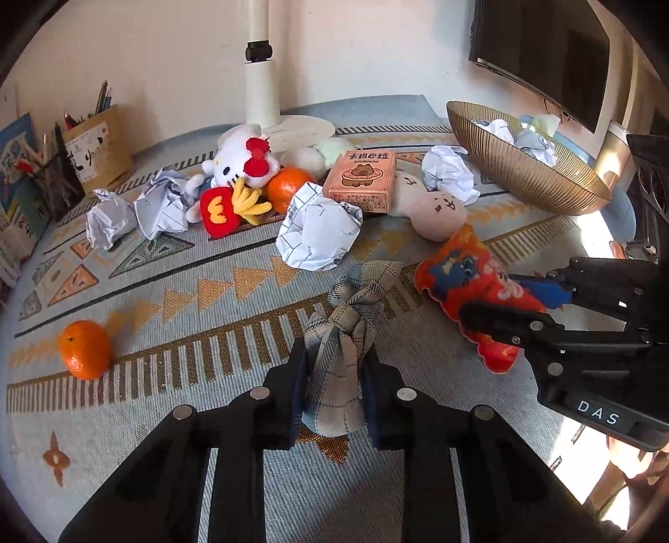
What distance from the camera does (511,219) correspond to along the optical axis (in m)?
0.217

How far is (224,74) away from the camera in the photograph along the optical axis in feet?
0.890

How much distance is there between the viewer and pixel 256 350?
12.9cm

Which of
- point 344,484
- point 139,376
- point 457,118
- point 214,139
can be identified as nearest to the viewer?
point 344,484

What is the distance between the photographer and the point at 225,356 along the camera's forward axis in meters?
0.126

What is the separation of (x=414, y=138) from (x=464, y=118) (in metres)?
0.132

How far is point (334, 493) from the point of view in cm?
8.5

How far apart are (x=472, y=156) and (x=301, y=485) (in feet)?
1.102

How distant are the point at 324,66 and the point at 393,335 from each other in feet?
1.399

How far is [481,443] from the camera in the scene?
5.1 cm

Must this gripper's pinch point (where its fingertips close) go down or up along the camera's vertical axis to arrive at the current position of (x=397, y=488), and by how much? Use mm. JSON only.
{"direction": "down", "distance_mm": 61}

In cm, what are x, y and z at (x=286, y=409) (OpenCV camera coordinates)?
(-1.4, 4.1, 7.2)

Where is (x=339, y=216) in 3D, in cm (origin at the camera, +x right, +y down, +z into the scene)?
(0.4, -3.5, 14.1)

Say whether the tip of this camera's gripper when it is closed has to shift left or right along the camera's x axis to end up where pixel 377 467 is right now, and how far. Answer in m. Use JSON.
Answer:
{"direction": "right", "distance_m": 0.021}

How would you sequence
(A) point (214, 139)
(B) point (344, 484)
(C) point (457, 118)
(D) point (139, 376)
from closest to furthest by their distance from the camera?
(B) point (344, 484) → (D) point (139, 376) → (C) point (457, 118) → (A) point (214, 139)

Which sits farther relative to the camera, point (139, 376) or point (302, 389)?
point (139, 376)

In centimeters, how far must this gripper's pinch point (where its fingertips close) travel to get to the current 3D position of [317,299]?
3.2

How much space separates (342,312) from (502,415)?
110mm

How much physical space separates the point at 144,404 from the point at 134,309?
7.0 cm

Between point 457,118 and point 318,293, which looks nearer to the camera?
point 318,293

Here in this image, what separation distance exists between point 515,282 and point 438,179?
130 millimetres

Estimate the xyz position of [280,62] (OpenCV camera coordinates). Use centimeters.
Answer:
(-8.0, -34.0, 29.1)

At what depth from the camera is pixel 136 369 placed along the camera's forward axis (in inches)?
4.48

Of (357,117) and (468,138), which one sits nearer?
(468,138)

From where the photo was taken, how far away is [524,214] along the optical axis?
0.226 m

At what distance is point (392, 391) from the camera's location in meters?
0.079

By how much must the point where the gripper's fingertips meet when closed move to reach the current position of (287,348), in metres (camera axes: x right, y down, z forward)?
(-0.023, 0.002, 0.000)
